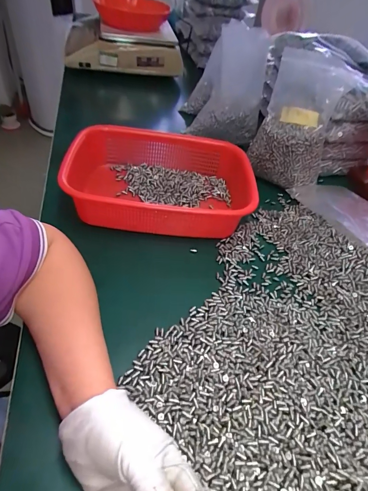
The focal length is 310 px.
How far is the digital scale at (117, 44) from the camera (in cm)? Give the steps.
Edge pixels: (65, 42), (180, 50)
Physical span ≈ 31.3 cm
Span in the image = sqrt((180 - 65)^2 + (50 - 42)^2) = 115 px
Depth = focal length * physical span / span in the image = 310 * 31.3 / 115 = 84.4 cm
